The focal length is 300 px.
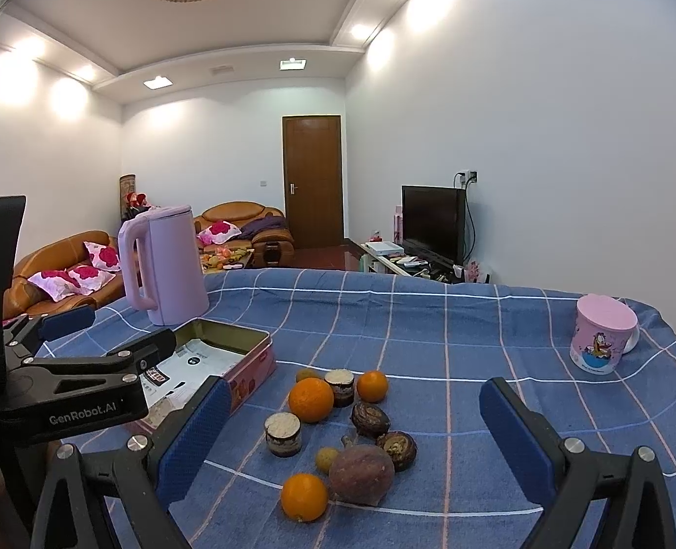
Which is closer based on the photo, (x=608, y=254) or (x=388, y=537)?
(x=388, y=537)

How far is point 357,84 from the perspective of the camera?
11.374 ft

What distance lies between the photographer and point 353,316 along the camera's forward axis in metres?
0.49

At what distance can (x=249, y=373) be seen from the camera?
0.32 meters

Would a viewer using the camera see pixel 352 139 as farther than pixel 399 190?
Yes

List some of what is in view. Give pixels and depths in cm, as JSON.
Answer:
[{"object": "pink cup", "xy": [601, 342], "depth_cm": 27.0}, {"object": "purple fruit", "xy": [362, 474], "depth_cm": 17.3}]

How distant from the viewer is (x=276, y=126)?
4.05 metres

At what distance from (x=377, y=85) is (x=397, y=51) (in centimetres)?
58.9

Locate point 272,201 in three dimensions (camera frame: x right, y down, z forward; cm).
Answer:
(-98.0, -108.5, 430.7)

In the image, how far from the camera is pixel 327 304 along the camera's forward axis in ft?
1.68

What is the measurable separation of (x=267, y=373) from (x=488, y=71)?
180.7cm

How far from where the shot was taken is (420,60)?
1.91 metres

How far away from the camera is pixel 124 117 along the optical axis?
337.1cm

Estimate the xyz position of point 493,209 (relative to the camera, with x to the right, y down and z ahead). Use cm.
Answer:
(84.4, -36.6, 147.1)

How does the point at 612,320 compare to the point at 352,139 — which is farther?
the point at 352,139

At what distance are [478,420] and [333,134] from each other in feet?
15.19

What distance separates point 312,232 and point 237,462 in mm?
4458

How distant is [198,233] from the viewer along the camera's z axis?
3.55 meters
